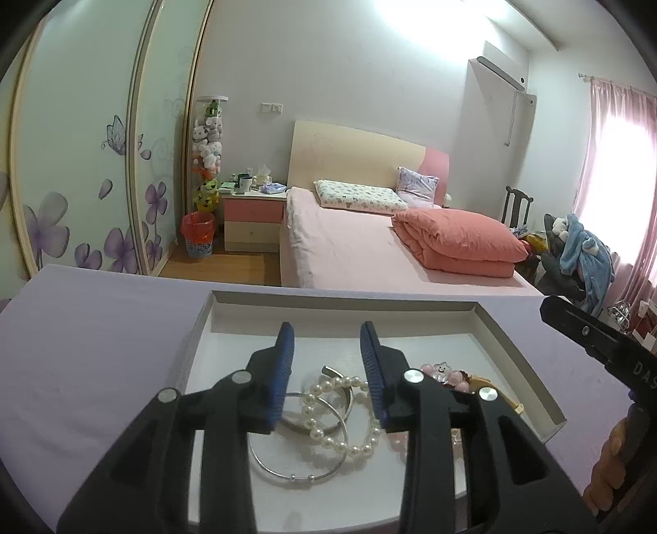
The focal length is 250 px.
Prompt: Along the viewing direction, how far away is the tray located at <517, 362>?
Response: About 20.9 cm.

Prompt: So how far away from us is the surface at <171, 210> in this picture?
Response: About 160.5 cm from the camera.

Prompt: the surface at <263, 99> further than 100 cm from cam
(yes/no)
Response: Yes.

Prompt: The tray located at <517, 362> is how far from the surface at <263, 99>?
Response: Somewhere around 214.6 cm.

